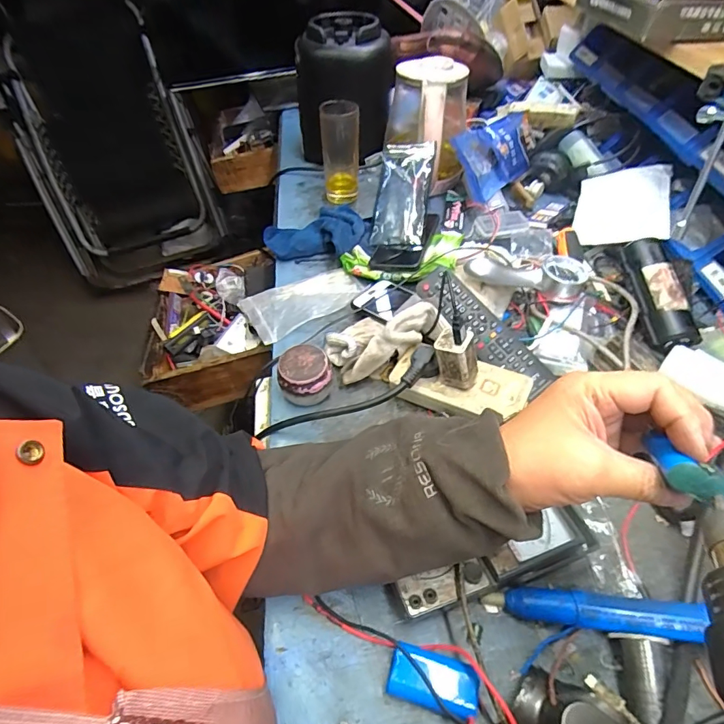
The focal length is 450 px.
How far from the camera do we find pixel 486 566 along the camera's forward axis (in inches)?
14.37

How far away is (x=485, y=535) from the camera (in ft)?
1.01

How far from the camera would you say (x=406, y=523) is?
306mm

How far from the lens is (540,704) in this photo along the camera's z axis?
1.048 feet

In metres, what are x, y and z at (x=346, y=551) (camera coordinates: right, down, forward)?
(-0.011, 0.139, 0.328)

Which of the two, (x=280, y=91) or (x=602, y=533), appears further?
(x=280, y=91)

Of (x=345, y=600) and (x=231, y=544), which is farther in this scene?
(x=345, y=600)

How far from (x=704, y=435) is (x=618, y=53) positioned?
914mm

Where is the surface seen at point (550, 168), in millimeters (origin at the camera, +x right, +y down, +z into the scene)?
(348, -356, 844)

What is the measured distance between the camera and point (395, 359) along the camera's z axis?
54.3 centimetres

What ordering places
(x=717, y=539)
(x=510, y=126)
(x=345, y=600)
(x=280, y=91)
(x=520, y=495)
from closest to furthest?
(x=717, y=539), (x=520, y=495), (x=345, y=600), (x=510, y=126), (x=280, y=91)

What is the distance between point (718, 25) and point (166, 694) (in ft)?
3.00

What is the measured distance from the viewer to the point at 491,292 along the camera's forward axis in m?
0.61

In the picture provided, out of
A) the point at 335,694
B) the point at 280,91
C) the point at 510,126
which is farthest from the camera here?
the point at 280,91

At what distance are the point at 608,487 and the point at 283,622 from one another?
0.28m

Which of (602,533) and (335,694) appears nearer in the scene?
(335,694)

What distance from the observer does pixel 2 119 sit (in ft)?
5.38

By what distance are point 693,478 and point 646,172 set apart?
68.6 centimetres

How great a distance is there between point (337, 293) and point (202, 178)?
1.47 meters

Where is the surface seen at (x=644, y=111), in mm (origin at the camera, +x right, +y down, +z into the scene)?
(479, -423, 777)

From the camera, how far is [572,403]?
28.2 cm

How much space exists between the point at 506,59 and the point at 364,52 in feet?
1.53

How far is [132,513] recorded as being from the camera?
242mm
